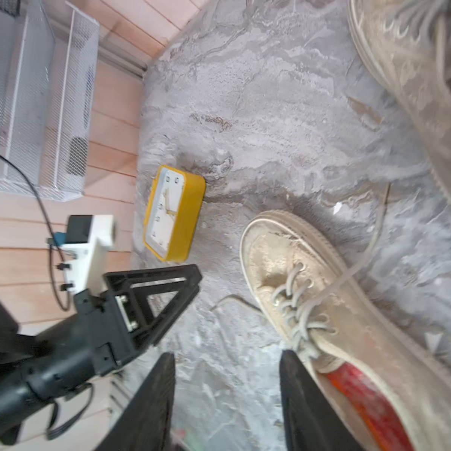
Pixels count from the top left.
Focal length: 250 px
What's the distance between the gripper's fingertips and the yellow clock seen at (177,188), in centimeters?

37.3cm

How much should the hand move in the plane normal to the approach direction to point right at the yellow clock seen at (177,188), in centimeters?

9.5cm to the left, 6.0cm down

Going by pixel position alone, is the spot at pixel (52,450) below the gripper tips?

yes

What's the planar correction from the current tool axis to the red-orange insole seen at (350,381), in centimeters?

10.2cm to the right, 12.0cm down

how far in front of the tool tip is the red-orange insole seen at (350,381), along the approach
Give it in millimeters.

73mm

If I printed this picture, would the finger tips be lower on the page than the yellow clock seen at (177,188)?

yes

